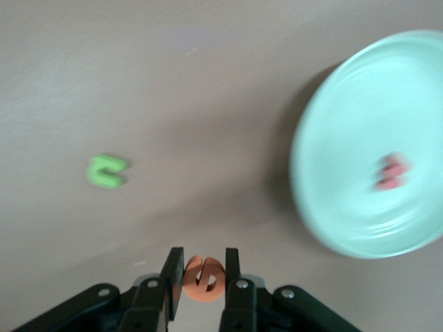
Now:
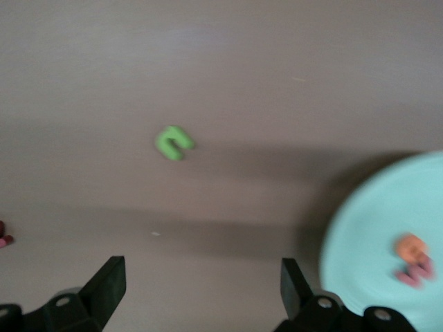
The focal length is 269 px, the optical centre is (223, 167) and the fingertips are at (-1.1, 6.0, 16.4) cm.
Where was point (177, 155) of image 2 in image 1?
[117, 180]
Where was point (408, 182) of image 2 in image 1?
[341, 98]
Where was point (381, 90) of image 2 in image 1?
[275, 23]
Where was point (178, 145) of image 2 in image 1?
[112, 171]
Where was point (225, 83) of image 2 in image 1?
[125, 90]
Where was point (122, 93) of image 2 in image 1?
[31, 149]
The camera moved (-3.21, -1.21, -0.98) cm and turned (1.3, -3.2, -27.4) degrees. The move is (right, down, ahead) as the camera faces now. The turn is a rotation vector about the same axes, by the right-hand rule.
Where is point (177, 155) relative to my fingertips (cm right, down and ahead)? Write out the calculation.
Match in image 1: (117, 180)
Lens distortion: small
Corrected for the turn = (117, 180) rotated by (-1.3, 3.2, 27.4) degrees = (138, 140)
Shift in x = 138 - 177 = -39 px
Pixels from centre = 138 - 223 = -85 px
Depth = (focal length · move right - pixels from centre · move ahead) / shift = (269 · (-3.21) - (-85) · (-0.98)) / (-39) = (-863.49 - 83.3) / (-39) = -946.79 / (-39) = 24.3 cm
Right of the camera = (x - centre x) · depth / focal length = (177 - 223) · 24.3 / 269 = -4.2 cm
Down from the camera = (y - centre y) · depth / focal length = (155 - 167) · 24.3 / 269 = -1.1 cm
From the fingertips = (right, down, depth) - fingertips = (-4.2, -1.1, 24.3) - (-1.1, 6.0, 16.4) = (-3.1, -7.1, 7.9) cm
If I closed now, would that point be between the fingertips? no
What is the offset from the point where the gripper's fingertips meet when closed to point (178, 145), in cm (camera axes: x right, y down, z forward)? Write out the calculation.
Match in image 1: (112, 171)
Lens distortion: small
Corrected for the turn = (112, 171) rotated by (-1.3, 3.2, 27.4) degrees = (138, 130)
Shift in x = 138 - 178 = -40 px
Pixels from centre = 138 - 223 = -85 px
Depth = (focal length · move right - pixels from centre · move ahead) / shift = (269 · (-3.21) - (-85) · (-0.98)) / (-40) = (-863.49 - 83.3) / (-40) = -946.79 / (-40) = 23.7 cm
Right of the camera = (x - centre x) · depth / focal length = (178 - 223) · 23.7 / 269 = -4.0 cm
Down from the camera = (y - centre y) · depth / focal length = (145 - 167) · 23.7 / 269 = -1.9 cm
From the fingertips = (right, down, depth) - fingertips = (-4.0, -1.9, 23.7) - (-1.1, 6.0, 16.4) = (-2.9, -7.9, 7.3) cm
If I closed now, would that point be between the fingertips? no
